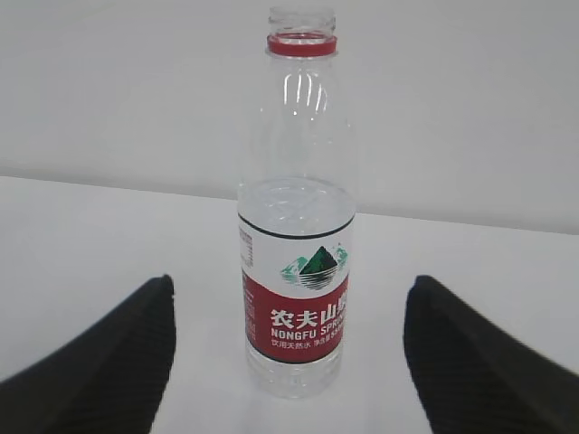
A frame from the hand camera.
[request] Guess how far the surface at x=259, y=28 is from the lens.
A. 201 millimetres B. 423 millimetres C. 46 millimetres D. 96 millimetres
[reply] B.
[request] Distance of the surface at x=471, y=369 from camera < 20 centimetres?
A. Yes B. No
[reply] A.
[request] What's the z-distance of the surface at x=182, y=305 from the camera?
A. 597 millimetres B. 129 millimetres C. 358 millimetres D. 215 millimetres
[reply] C.
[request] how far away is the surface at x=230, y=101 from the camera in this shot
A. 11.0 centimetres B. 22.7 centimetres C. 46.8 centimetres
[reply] C.
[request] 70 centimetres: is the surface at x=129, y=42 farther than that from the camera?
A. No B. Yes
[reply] A.
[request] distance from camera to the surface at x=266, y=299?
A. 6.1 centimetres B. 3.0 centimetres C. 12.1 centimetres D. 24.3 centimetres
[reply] D.
